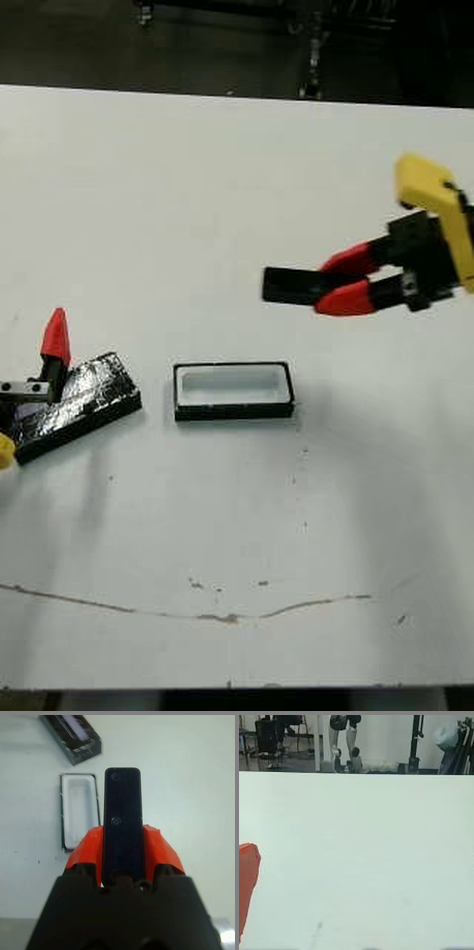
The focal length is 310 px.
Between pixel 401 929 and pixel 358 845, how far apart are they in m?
0.142

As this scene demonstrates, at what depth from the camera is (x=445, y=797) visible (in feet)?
1.705

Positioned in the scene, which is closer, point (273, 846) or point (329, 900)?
point (329, 900)

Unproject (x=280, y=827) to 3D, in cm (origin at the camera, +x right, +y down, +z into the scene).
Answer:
(-9.2, -0.5, 39.0)

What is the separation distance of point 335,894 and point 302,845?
0.341ft

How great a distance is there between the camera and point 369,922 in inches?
8.88

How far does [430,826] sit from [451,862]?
0.097 m

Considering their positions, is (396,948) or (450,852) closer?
(396,948)

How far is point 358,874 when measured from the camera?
0.950 ft

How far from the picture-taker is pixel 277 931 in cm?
21.5

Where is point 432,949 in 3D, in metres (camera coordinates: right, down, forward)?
(0.051, 0.079, 0.200)

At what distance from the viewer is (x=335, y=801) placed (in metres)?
0.489

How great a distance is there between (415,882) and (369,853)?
70mm

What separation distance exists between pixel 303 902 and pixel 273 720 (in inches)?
162.38

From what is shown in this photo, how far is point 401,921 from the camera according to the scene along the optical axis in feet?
0.746

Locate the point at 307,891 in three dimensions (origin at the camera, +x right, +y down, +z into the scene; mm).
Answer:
(-41, 50, 262)

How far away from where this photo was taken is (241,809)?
0.447 meters

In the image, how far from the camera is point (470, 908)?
0.803 feet

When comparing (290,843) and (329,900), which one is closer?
(329,900)

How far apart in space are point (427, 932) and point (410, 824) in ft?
0.694

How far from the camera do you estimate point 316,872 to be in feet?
0.960
